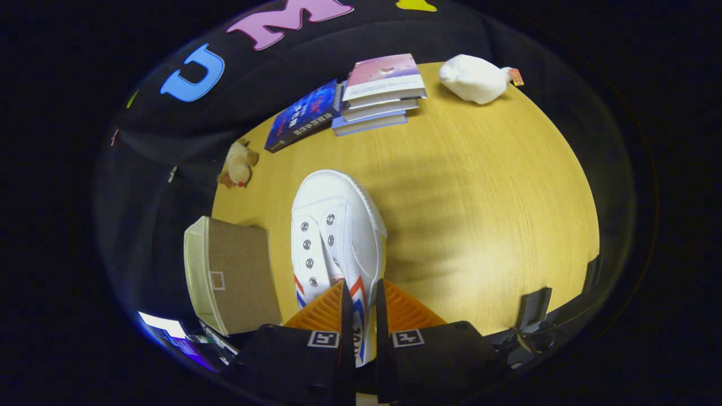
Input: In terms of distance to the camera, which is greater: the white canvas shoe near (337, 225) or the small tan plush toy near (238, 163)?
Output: the small tan plush toy
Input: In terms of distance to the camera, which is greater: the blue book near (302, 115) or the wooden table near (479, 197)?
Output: the blue book
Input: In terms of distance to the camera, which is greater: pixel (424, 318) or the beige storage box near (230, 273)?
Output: the beige storage box near (230, 273)
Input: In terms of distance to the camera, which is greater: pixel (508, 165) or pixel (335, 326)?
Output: pixel (508, 165)
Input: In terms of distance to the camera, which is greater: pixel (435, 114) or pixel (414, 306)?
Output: pixel (435, 114)
